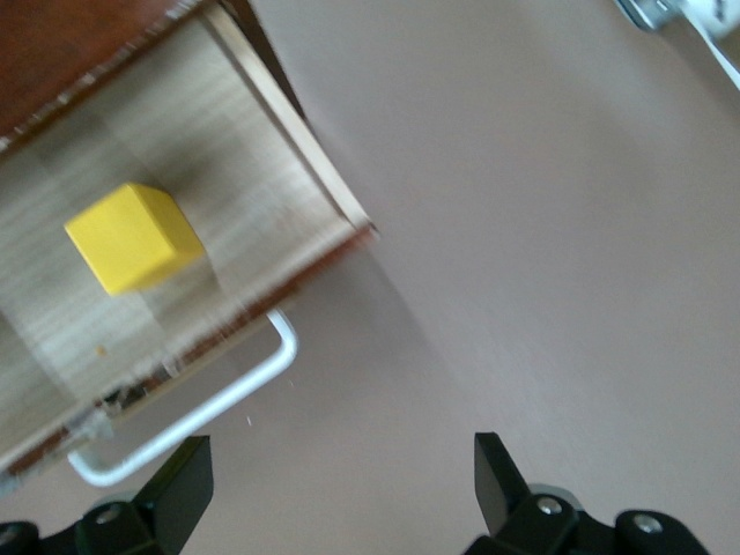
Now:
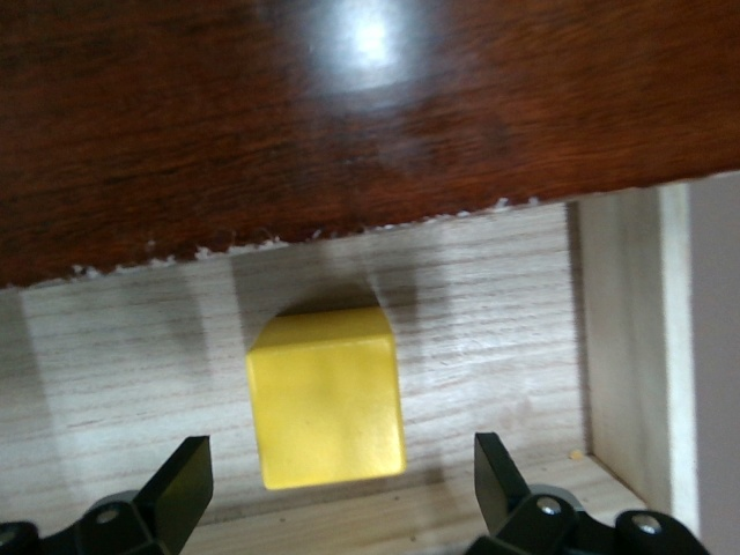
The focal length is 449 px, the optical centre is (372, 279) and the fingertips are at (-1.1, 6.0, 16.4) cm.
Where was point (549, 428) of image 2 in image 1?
[310, 218]
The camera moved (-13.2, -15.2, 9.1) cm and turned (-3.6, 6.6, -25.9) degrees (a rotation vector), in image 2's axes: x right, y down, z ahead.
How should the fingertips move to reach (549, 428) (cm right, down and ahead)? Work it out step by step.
Match in image 1: (310, 218)
Lens distortion: small
With the camera's turn undone = (310, 218) rotated by (3.6, -6.6, 25.9) degrees = (298, 155)
Parallax in y = 155 - 428 = -273 px
Pixels from centre = 155 - 279 = -124 px
Depth = (focal length × move down - pixels from centre × move ahead) / parallax = (449 × (-15.2) - (-124) × 9.1) / (-273) = (-6824.8 - (-1128.4)) / (-273) = -5696.4 / (-273) = 20.9 cm
Right of the camera = (x - centre x) × depth / focal length = (549 - 372) × 20.9 / 449 = 8.2 cm
Down from the camera = (y - centre y) × depth / focal length = (428 - 279) × 20.9 / 449 = 6.9 cm
From the fingertips = (right, down, depth) - fingertips = (8.2, 6.9, 20.9) - (-1.1, 6.0, 16.4) = (9.3, 0.9, 4.5) cm
Is that point where the fingertips would close? no
